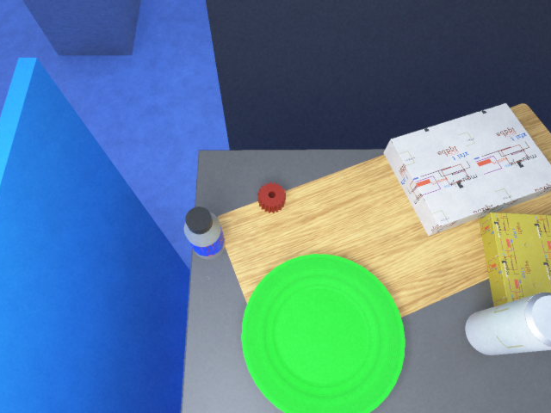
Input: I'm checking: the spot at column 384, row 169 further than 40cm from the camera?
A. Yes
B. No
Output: A
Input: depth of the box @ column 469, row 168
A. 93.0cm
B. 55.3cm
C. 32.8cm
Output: B
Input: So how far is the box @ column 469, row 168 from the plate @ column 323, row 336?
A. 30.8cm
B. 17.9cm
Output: A
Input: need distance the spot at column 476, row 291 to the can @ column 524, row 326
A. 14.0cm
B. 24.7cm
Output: A
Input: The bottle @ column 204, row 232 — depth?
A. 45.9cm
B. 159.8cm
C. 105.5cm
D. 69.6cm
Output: A
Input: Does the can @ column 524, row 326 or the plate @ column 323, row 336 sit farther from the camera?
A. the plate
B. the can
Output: A
